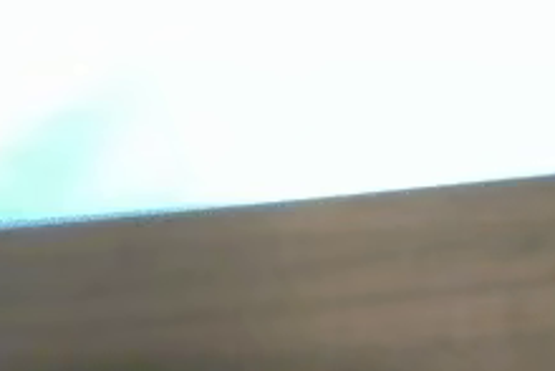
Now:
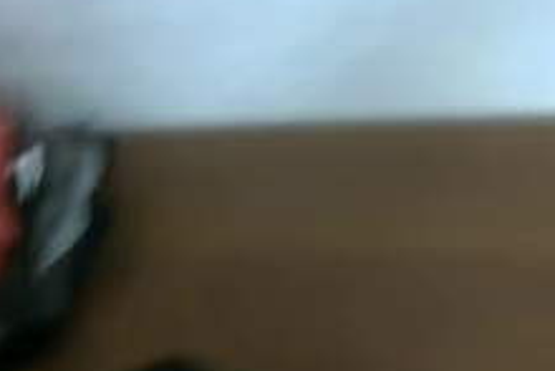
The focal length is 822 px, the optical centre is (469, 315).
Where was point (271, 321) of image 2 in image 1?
out of view
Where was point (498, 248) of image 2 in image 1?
[223, 350]
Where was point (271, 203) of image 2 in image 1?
out of view
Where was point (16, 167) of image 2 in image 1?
out of view
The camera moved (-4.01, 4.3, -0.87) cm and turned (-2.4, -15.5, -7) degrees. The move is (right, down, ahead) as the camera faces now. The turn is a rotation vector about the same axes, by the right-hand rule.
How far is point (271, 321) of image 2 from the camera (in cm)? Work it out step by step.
In image 1: out of view, so can't triangulate
Depth by eye: about 71.8 cm
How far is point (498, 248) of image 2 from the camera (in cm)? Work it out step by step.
In image 1: (223, 350)
Lens distortion: small
Corrected for the turn = (223, 350) rotated by (2.4, 15.5, 7) degrees = (452, 299)
Disparity in y = 299 - 248 = 51 px
Pixels from centre = 299 - 315 = -16 px
Depth = (focal length * move down - pixels from centre * move ahead) / disparity = (822 * 4.3 - (-16) * (-0.87)) / 51 = (3534.6 - 13.92) / 51 = 3520.68 / 51 = 69.0 cm
